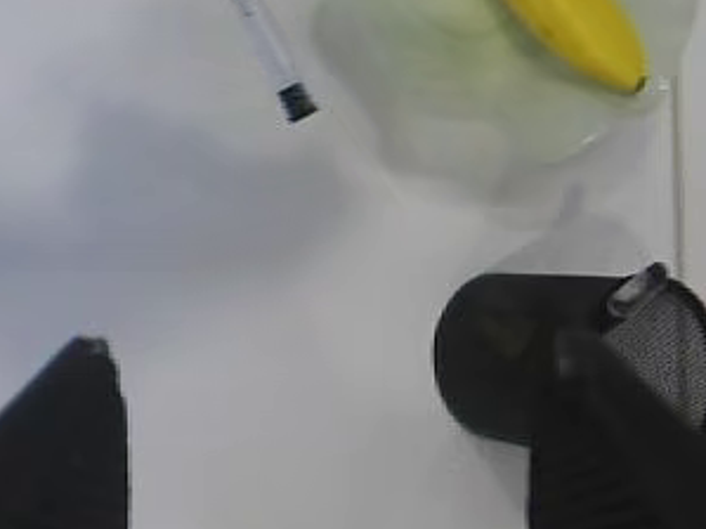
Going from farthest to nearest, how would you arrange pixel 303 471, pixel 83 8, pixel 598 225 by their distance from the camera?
1. pixel 598 225
2. pixel 303 471
3. pixel 83 8

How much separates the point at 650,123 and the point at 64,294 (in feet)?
1.09

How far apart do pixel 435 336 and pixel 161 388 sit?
137mm

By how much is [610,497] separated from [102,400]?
1.74 inches

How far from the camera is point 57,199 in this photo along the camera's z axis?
0.47 m

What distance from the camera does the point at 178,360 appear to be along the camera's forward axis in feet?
1.61

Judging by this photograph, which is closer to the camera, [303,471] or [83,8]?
[83,8]

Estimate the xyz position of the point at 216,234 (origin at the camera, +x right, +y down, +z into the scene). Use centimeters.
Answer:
(-5.9, -1.3, 50.0)

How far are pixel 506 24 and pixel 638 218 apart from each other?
0.424 ft

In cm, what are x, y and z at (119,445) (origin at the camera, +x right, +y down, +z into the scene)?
(-2.3, 1.7, 11.5)

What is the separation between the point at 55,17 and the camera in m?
0.47

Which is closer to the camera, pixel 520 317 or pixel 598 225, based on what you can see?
pixel 520 317

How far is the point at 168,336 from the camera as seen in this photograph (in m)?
0.49

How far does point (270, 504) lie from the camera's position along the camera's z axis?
1.677 feet

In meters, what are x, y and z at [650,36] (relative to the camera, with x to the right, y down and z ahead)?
(0.148, -0.113, 0.571)

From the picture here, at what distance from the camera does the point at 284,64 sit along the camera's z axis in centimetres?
50.2

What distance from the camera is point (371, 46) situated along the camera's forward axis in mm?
542

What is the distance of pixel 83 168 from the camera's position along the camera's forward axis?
0.47 m

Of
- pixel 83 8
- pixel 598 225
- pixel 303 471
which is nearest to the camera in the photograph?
pixel 83 8

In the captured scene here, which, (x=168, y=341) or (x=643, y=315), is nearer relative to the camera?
(x=168, y=341)

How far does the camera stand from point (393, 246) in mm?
545

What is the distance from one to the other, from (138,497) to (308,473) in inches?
3.04

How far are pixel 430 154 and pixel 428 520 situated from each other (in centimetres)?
16.9
